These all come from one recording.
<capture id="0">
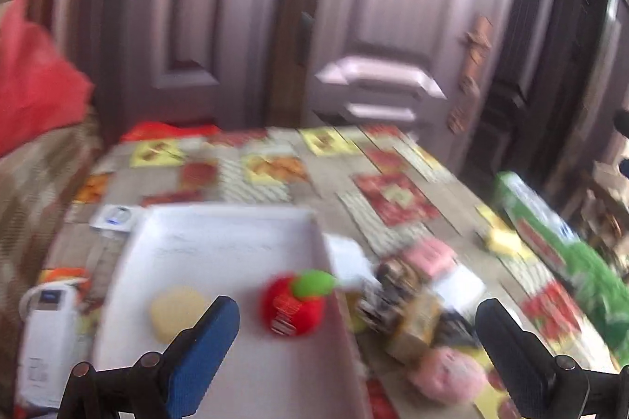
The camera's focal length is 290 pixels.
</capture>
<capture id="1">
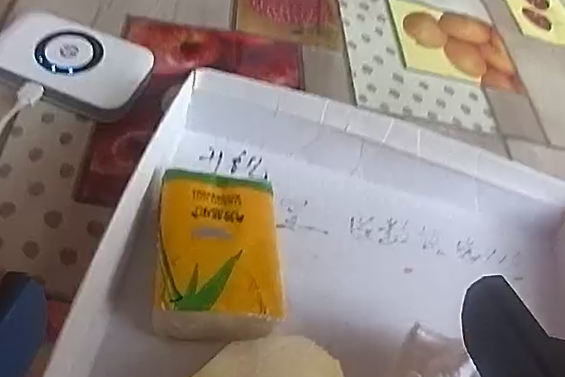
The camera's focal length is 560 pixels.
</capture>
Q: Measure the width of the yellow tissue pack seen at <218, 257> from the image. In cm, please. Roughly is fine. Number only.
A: 5
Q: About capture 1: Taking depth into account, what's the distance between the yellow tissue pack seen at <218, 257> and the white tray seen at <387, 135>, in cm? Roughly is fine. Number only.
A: 13
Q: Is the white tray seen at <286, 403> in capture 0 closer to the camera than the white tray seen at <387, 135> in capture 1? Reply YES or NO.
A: YES.
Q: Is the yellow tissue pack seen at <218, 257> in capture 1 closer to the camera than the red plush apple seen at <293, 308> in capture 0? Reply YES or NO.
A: YES.
